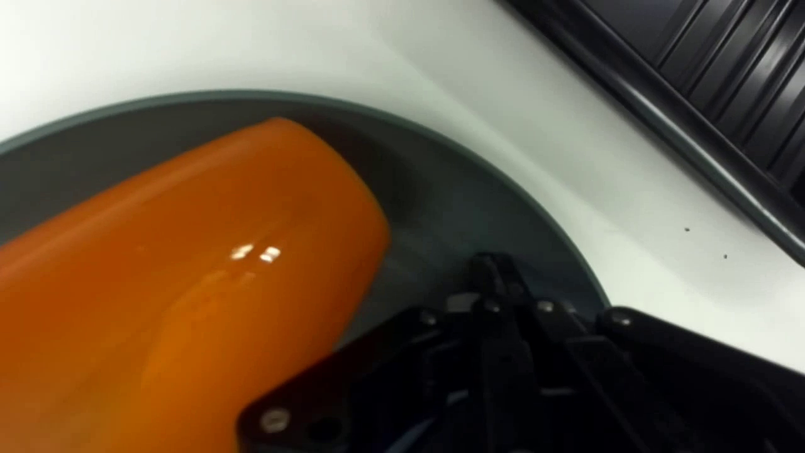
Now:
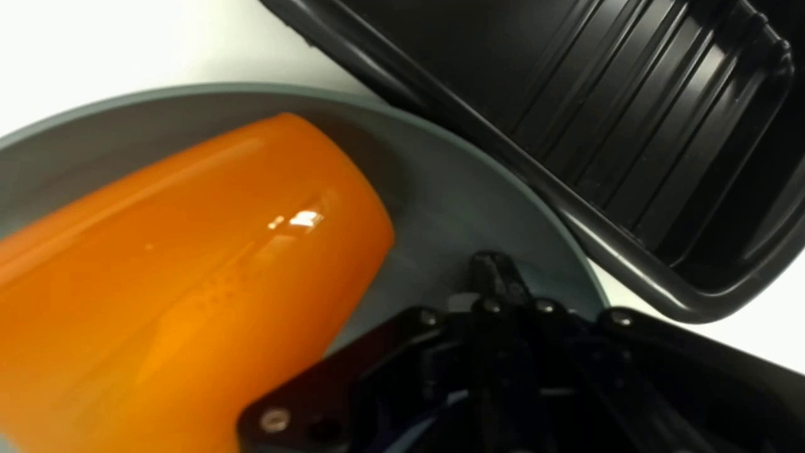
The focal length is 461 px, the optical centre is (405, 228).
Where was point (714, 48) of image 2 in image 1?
out of view
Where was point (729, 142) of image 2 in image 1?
out of view
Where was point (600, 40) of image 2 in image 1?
out of view
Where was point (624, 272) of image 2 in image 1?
[763, 219]
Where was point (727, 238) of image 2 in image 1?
out of view
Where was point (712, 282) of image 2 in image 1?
out of view
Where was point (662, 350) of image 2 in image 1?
on the gripper
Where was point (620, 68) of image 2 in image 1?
[748, 26]
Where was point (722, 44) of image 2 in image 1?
out of view
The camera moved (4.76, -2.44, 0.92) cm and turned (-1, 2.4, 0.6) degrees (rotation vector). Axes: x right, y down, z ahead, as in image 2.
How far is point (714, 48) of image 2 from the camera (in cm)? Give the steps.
Match in image 1: out of view, so can't triangulate
Depth by eye ≈ 20.1 cm
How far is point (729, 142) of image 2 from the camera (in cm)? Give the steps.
Match in image 1: out of view, so can't triangulate
Depth by eye ≈ 20.8 cm
